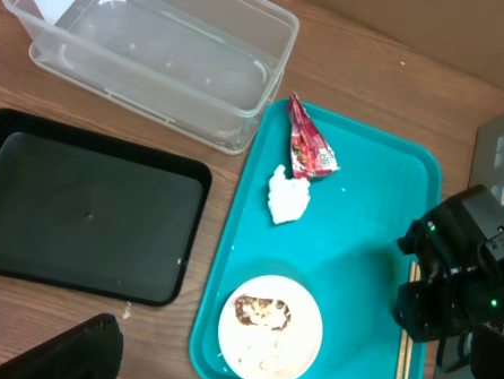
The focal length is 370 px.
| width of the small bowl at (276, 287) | 13 centimeters |
